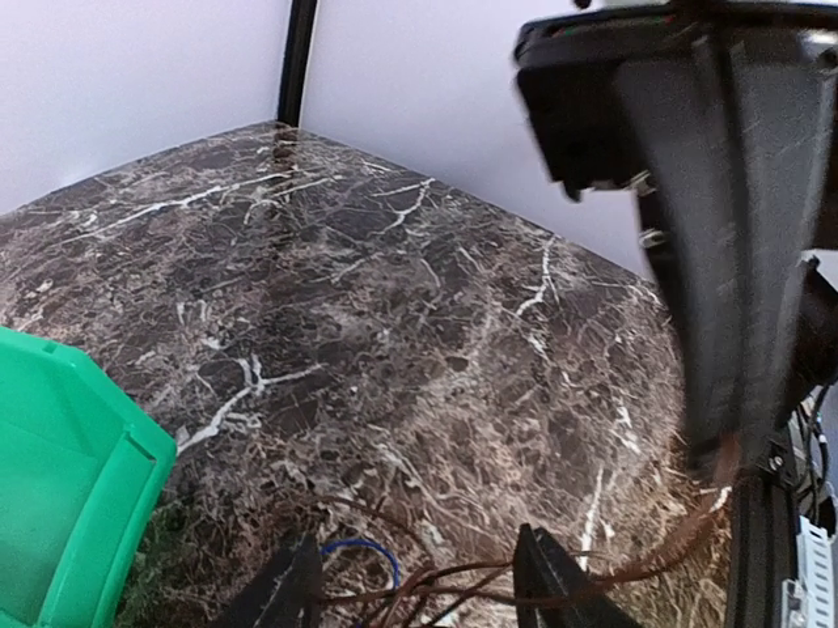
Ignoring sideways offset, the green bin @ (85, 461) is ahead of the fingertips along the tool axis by 0.077 metres.
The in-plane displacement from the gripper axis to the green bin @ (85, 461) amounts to 0.175 metres left and 0.061 metres down.
